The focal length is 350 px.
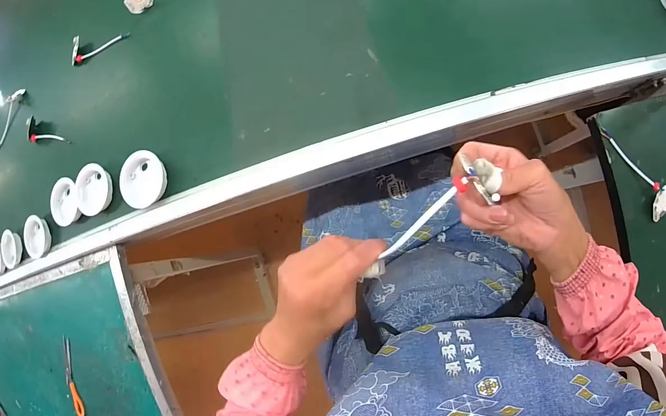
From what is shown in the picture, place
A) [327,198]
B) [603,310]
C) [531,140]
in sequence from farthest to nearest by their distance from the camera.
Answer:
[531,140] → [327,198] → [603,310]

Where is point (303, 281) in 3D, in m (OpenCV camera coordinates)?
(-0.023, 0.058, 0.270)

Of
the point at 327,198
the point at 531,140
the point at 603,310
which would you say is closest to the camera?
the point at 603,310

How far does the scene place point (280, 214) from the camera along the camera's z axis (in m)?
1.119

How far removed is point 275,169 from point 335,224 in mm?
218

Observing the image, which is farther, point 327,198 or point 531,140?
point 531,140

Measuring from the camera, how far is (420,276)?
1.448 feet

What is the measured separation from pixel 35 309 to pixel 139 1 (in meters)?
0.586

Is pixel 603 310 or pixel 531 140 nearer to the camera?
pixel 603 310

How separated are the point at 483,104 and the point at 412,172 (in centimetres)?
30.7

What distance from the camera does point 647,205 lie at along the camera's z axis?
0.337 m

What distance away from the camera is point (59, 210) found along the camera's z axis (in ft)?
1.373

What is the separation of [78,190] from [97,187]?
39 millimetres

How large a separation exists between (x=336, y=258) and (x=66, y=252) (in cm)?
45.6

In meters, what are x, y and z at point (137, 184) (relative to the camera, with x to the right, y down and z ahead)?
(-0.257, -0.030, 0.406)

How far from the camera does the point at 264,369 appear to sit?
308mm

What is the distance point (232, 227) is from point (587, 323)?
1109 millimetres

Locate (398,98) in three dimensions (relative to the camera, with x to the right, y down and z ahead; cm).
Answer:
(7.4, -12.4, 37.7)

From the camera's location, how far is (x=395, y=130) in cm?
36.7

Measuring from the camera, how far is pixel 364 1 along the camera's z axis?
1.286 ft

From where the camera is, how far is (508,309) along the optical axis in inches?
14.83

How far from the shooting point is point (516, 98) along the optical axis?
13.75 inches
